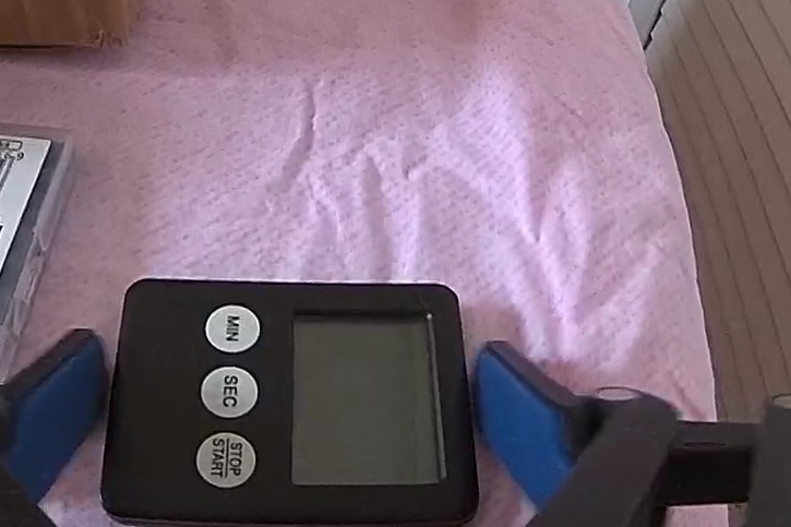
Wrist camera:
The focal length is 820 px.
Camera-to-black timer @ x=289, y=403 range?
A: 13.2 centimeters B: 26.4 centimeters
=> A
In the real world, how long is the black timer @ x=289, y=403?
A: 12.6 centimeters B: 6.1 centimeters
=> B
